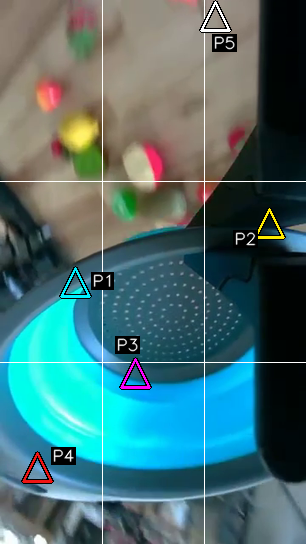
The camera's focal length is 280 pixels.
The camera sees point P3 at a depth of 19.5 cm.
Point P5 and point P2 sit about 29.7 cm from each other.
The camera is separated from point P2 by 7.8 cm.
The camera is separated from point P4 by 15.3 cm.
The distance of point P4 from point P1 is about 13.3 cm.
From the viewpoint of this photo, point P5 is 26.2 cm away.
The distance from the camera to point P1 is 8.7 cm.
